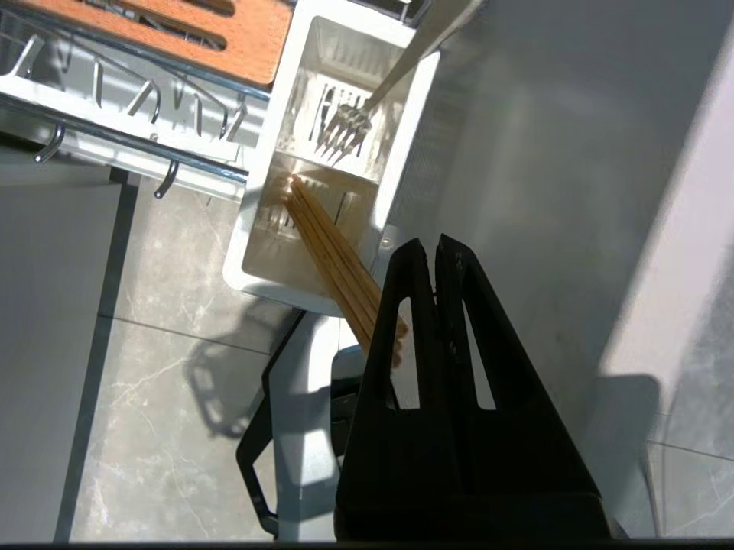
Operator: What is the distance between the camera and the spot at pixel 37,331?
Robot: About 59.5 centimeters.
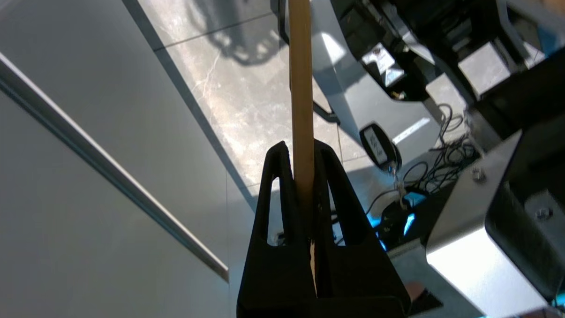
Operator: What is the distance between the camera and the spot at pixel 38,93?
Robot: About 32.6 centimeters.
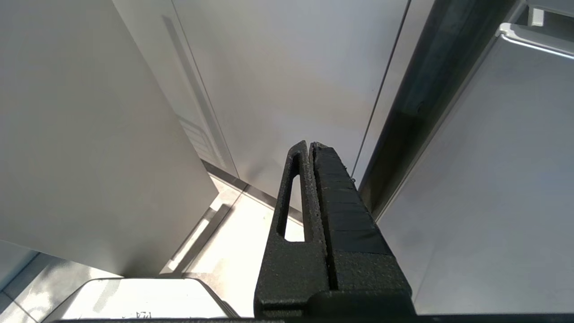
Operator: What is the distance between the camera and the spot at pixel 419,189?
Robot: About 29.8 centimeters.
